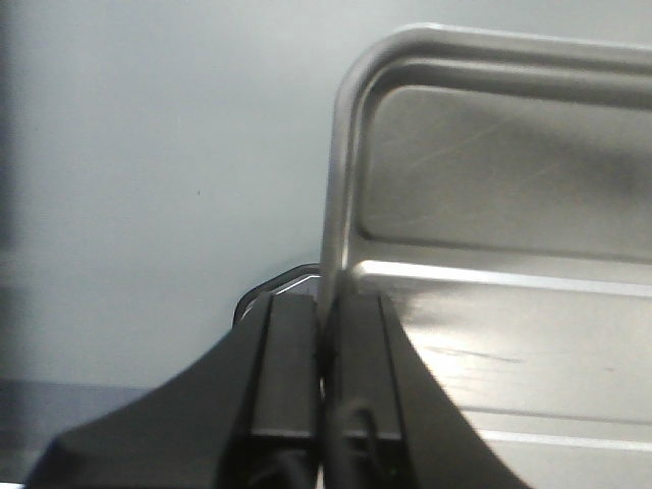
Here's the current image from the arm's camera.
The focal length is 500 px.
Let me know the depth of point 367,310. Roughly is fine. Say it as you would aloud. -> four inches
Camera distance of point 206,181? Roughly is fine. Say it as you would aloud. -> thirty-six inches
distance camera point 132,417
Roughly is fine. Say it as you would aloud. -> three inches
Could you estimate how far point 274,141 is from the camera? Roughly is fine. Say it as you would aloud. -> thirty-five inches
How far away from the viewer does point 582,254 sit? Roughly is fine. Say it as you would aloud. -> five inches
